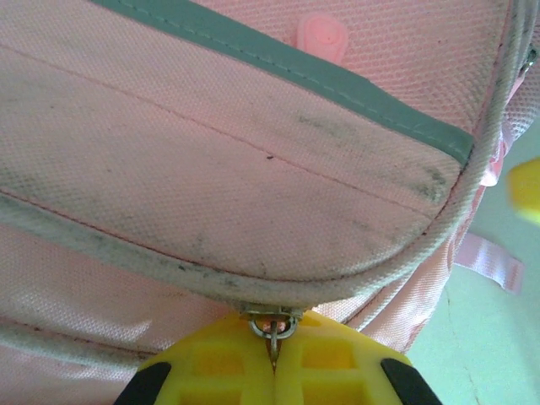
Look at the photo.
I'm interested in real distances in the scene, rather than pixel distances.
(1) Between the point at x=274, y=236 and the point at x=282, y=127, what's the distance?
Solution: 2.8 cm
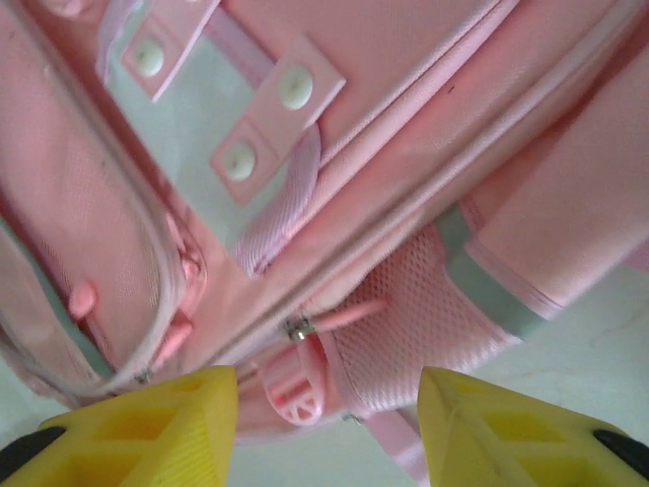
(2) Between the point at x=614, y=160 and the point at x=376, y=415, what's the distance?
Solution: 18.2 cm
